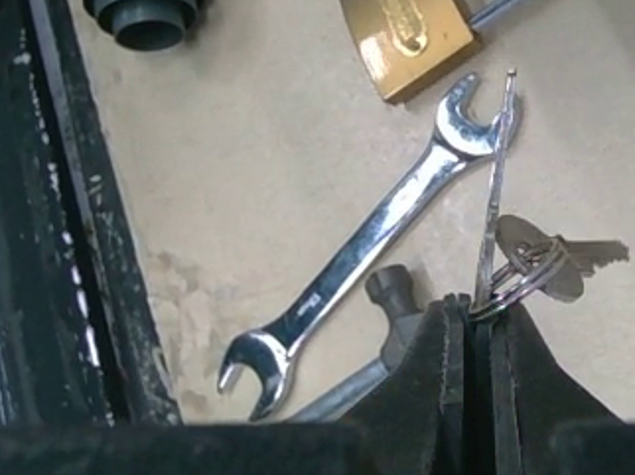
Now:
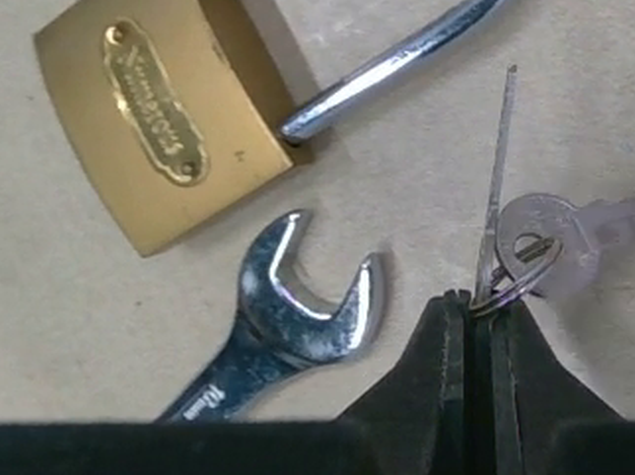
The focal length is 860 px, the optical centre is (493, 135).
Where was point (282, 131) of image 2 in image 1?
[470, 25]
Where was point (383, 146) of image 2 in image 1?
[522, 38]
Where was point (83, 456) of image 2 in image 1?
on the gripper
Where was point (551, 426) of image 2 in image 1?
on the gripper
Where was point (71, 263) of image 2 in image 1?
[335, 127]
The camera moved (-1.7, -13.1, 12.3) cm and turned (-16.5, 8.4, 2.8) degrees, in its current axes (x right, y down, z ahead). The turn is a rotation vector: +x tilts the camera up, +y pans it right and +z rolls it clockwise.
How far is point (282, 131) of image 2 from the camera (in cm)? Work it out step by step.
Match in image 1: (470, 25)
Lens distortion: small
With the camera's turn undone = (470, 25) rotated by (16.5, -8.4, -2.8) degrees = (322, -244)
Shift in y = -244 - 131 = -375 px
Pixels from centre = -244 - 135 = -379 px
Depth = (focal length * move down - pixels from centre * move ahead) / shift = (860 * (-13.1) - (-379) * 12.3) / (-375) = (-11266 - (-4661.7)) / (-375) = -6604.3 / (-375) = 17.6 cm
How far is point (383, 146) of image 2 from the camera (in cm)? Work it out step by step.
Match in image 1: (522, 38)
Lens distortion: small
With the camera's turn undone = (522, 38) rotated by (16.5, -8.4, -2.8) degrees = (380, -229)
Shift in y = -229 - 146 = -375 px
Pixels from centre = -229 - 135 = -364 px
Depth = (focal length * move down - pixels from centre * move ahead) / shift = (860 * (-13.1) - (-364) * 12.3) / (-375) = (-11266 - (-4477.2)) / (-375) = -6788.8 / (-375) = 18.1 cm
